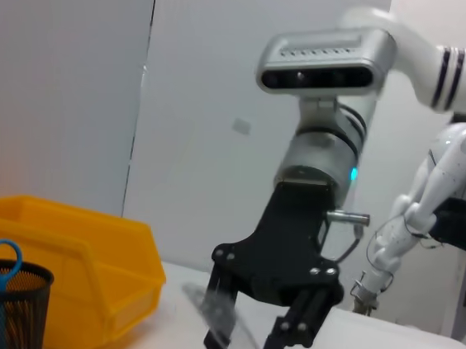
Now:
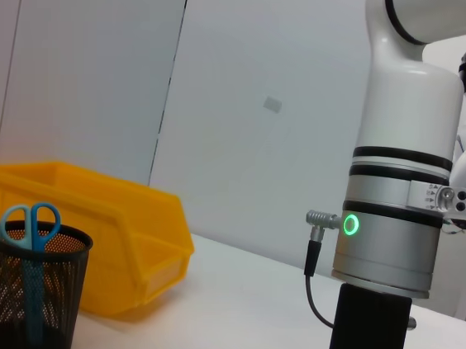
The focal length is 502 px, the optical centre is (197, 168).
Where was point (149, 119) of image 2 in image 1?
[120, 148]
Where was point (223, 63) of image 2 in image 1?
[191, 90]
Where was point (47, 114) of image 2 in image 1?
[11, 148]
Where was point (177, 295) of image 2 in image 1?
[150, 328]
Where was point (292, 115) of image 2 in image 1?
[262, 138]
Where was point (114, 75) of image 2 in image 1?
[81, 106]
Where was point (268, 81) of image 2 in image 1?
[236, 106]
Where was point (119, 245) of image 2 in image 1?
[85, 279]
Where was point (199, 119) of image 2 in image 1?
[170, 146]
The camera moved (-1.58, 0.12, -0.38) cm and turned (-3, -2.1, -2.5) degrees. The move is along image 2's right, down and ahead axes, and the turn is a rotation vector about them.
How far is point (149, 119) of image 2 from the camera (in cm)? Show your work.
In image 1: (120, 148)
Lens distortion: small
Corrected for the turn = (120, 148) rotated by (3, 2.1, 2.5) degrees = (140, 119)
Disparity in x = 140 - 149 = -9 px, too small to triangulate
Depth: about 89.7 cm
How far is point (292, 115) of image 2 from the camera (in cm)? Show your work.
In image 1: (262, 138)
Lens distortion: small
Corrected for the turn = (262, 138) rotated by (3, 2.1, 2.5) degrees = (283, 115)
Disparity in x = 283 - 292 = -9 px, too small to triangulate
Depth: about 85.9 cm
